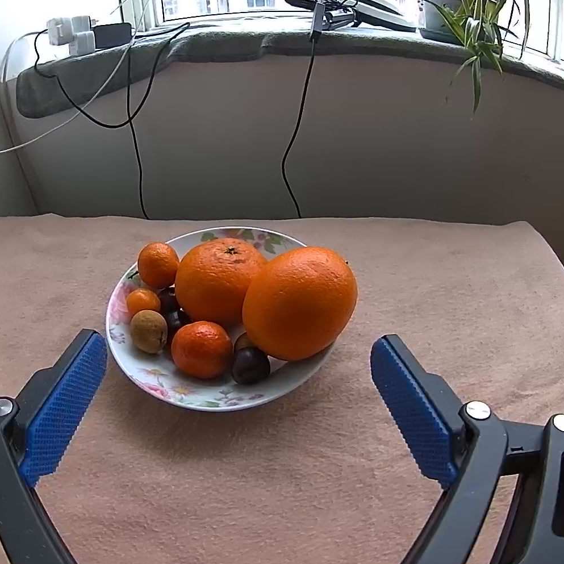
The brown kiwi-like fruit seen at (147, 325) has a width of 1.0 inches.
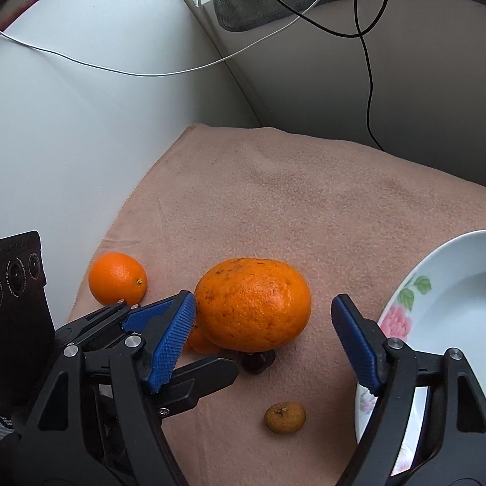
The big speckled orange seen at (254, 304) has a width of 2.4 inches.
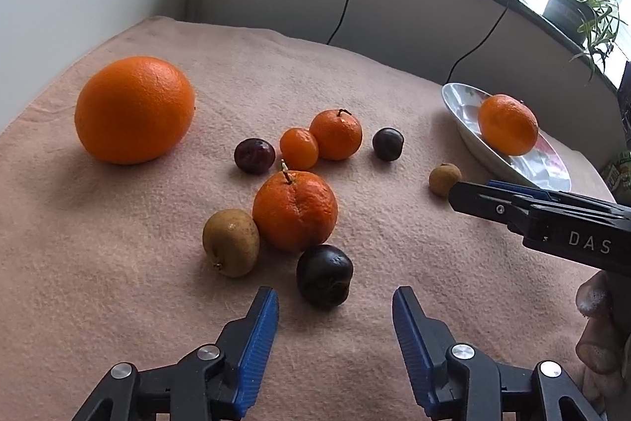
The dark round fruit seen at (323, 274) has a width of 0.9 inches.
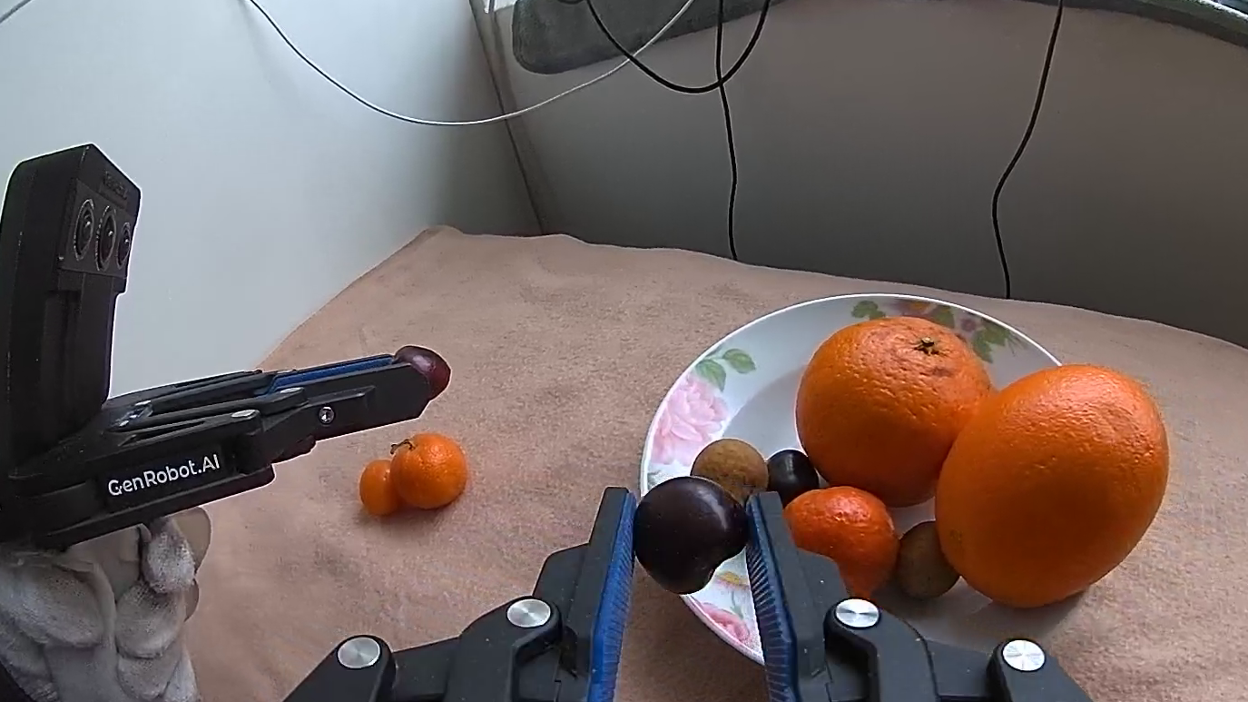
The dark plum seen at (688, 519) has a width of 1.0 inches.
